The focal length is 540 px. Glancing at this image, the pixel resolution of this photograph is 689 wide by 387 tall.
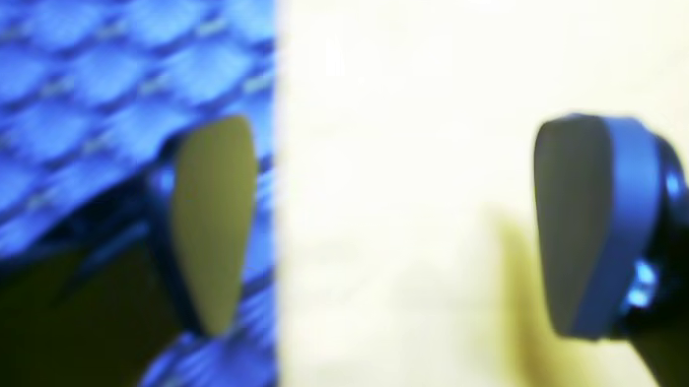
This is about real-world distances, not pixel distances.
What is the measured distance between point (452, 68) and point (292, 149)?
0.191 ft

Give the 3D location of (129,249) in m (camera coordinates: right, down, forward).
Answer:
(-0.030, 0.008, 0.079)

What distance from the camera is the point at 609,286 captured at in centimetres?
7.6

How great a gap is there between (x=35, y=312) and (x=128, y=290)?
0.015 meters

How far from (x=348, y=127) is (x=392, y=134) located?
0.049ft

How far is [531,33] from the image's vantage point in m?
0.159

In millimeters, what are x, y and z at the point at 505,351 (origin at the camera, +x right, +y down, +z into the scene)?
(48, 47, 157)

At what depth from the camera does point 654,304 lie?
75 mm

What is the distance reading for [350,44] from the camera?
0.175 metres

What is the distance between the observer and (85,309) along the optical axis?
2.81 inches

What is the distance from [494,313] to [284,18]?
0.118 m

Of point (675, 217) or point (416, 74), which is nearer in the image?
point (675, 217)

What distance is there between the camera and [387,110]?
6.75 inches

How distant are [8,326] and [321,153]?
12.1 centimetres

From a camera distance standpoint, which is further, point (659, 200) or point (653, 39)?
point (653, 39)

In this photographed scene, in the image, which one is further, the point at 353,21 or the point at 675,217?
the point at 353,21

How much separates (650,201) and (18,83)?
0.194 metres

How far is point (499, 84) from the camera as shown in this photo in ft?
0.529

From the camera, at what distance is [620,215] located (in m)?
0.072

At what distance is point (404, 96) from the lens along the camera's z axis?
17.0cm

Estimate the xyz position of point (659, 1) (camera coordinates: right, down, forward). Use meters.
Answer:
(0.093, -0.057, 0.148)
